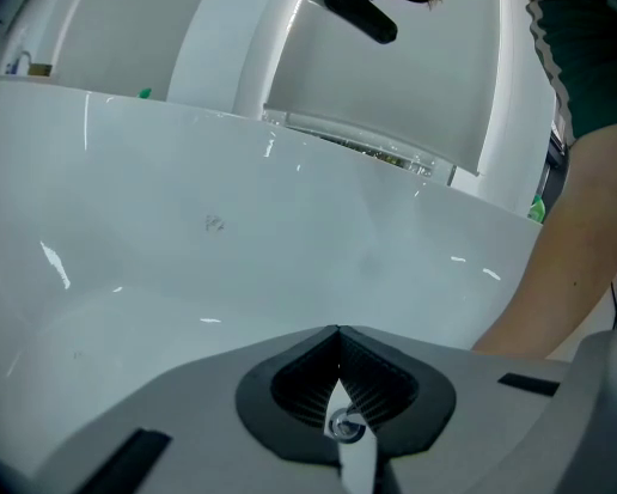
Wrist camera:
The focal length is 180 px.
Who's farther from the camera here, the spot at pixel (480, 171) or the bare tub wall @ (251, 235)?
spot at pixel (480, 171)

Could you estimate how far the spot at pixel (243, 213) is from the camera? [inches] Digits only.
12.7

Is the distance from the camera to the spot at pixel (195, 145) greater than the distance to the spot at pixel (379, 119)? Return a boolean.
false

